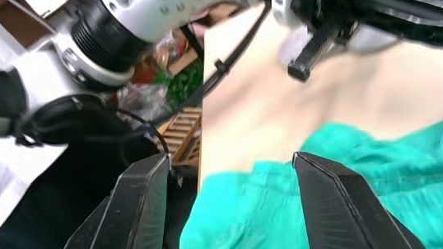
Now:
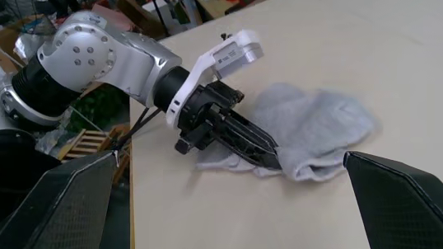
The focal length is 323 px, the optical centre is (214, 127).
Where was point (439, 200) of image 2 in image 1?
on the gripper
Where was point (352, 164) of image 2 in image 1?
on the gripper
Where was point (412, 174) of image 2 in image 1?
on the gripper
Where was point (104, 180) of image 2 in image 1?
on the gripper
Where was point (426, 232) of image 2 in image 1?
on the gripper
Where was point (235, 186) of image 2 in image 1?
hidden
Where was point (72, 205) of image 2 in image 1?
on the gripper
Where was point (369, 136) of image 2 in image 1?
out of view
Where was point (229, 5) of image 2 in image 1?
out of view
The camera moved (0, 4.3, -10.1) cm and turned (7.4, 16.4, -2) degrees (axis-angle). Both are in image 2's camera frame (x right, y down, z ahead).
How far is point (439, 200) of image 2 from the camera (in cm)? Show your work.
Match in image 1: it moves with the camera, so can't triangulate
Depth by eye ~ 6.6 cm
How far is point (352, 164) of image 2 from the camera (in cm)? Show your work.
Match in image 1: it moves with the camera, so can't triangulate
Depth by eye ~ 10.1 cm
